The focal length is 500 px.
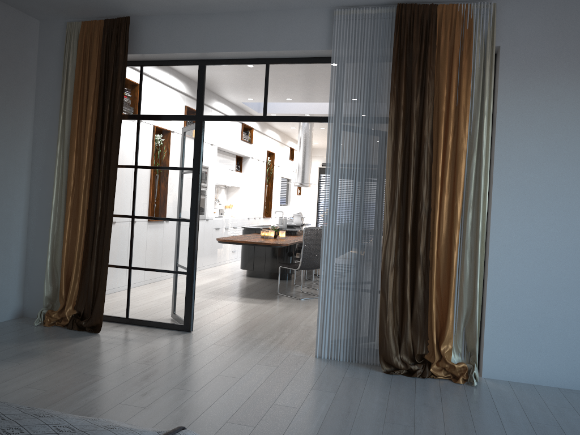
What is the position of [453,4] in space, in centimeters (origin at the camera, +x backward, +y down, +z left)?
(-413, -165, -135)

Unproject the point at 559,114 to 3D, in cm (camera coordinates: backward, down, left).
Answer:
(-397, -71, -213)

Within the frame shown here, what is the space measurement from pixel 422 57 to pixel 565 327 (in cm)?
244

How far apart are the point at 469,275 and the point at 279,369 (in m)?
1.69

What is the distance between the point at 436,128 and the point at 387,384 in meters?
2.07

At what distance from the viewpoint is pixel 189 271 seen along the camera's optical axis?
497 cm

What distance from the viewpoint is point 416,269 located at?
4.10 metres

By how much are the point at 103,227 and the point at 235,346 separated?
171 cm

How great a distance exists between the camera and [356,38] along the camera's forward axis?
4336 millimetres

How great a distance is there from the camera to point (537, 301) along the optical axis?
3.98m

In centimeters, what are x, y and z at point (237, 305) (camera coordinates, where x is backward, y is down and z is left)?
(-642, 129, 68)

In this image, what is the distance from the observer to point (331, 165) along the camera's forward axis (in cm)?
438

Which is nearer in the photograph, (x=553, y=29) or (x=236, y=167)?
(x=553, y=29)

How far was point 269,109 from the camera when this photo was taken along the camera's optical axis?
4802 millimetres

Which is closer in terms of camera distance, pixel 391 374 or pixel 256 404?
pixel 256 404

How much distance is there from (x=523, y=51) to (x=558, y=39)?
27 centimetres

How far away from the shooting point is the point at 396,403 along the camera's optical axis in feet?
11.2

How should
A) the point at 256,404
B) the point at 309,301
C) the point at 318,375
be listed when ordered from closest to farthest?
the point at 256,404, the point at 318,375, the point at 309,301

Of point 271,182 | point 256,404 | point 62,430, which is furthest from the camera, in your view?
point 271,182

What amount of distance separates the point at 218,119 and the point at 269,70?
68 centimetres

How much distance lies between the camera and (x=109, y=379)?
11.7ft

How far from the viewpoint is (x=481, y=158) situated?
400cm

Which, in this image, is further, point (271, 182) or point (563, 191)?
point (271, 182)
